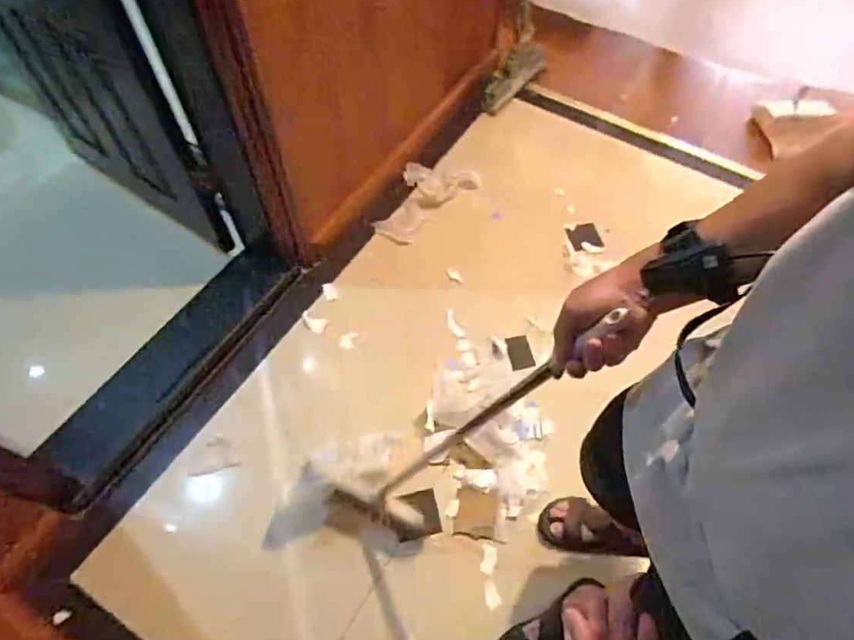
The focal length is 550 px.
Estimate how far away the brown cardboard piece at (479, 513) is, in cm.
123.9
